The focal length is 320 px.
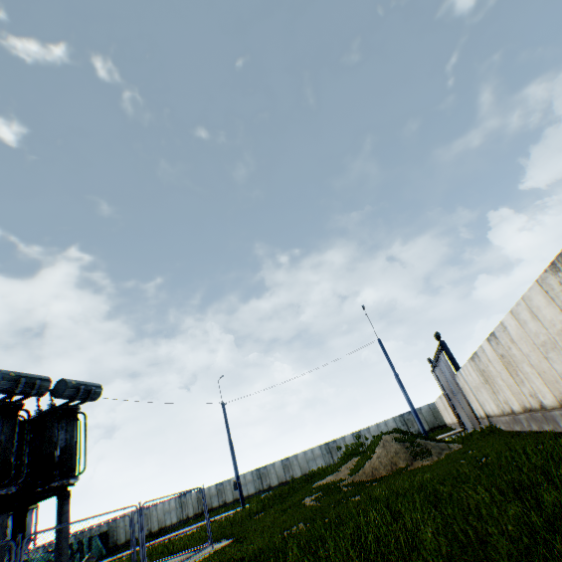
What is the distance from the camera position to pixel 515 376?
1177 cm

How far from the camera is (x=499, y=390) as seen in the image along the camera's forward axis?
46.7 ft

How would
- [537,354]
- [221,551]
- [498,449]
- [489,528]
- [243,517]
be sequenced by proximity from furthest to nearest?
1. [243,517]
2. [498,449]
3. [221,551]
4. [537,354]
5. [489,528]

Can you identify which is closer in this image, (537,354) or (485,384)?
(537,354)

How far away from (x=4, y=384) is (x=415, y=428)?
4370 centimetres

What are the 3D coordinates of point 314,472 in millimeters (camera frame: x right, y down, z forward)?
(1974, 11130, 18357)

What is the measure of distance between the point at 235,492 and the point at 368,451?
1476 inches

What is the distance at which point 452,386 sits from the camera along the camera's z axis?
2578 centimetres

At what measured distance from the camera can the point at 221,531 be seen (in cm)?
1447

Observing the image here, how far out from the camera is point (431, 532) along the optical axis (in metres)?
4.32

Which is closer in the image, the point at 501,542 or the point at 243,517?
the point at 501,542

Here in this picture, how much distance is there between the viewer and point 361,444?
19.0 meters

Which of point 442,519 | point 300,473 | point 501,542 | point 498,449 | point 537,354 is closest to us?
point 501,542

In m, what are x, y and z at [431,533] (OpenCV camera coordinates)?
(2.06, 3.46, 4.32)

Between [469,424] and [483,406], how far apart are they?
9674 mm

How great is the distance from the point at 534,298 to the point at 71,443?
1700cm

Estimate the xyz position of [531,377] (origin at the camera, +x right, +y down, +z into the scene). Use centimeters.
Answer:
(838, 323, 1052)

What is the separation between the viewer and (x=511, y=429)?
1497cm

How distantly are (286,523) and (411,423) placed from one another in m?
36.5

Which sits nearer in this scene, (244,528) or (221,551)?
(221,551)

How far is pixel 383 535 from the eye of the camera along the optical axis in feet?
16.7

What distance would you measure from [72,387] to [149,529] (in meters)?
35.1

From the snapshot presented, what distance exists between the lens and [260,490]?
45.0 metres
